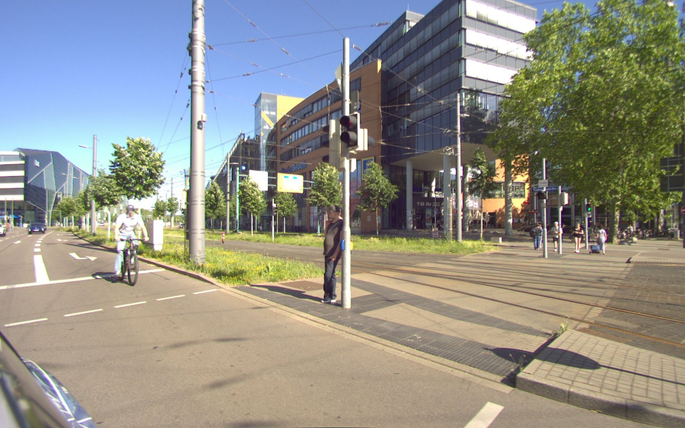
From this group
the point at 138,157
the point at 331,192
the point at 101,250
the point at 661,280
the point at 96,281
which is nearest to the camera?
the point at 96,281

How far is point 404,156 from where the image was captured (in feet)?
156

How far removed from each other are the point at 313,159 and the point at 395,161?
1687 cm

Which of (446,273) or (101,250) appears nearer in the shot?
(446,273)

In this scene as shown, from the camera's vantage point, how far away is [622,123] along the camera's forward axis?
2545cm

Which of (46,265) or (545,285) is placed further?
(46,265)

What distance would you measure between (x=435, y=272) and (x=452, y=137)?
13690 millimetres

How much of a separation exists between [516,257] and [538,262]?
1.76 metres

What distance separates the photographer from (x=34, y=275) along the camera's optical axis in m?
10.5

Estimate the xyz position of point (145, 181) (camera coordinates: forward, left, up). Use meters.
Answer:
(19.40, 10.48, 1.64)

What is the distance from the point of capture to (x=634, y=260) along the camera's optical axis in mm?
15821

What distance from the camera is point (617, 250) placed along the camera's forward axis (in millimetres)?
24078

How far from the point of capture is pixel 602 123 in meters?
27.0

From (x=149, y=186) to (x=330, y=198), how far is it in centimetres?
1311

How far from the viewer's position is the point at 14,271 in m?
11.6

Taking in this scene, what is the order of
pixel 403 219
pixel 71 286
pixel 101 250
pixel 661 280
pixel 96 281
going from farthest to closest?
1. pixel 403 219
2. pixel 101 250
3. pixel 661 280
4. pixel 96 281
5. pixel 71 286

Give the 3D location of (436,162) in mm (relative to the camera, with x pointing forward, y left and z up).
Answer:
(48577, -13555, 6716)

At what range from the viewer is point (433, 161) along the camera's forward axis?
157 feet

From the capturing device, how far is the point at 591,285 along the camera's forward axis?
31.3 ft

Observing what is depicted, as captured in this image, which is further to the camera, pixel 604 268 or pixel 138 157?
pixel 138 157

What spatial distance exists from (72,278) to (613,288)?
1427 centimetres

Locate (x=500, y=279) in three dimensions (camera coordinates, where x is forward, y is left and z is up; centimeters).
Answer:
(1062, -488, -194)

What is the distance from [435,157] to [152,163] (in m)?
34.5
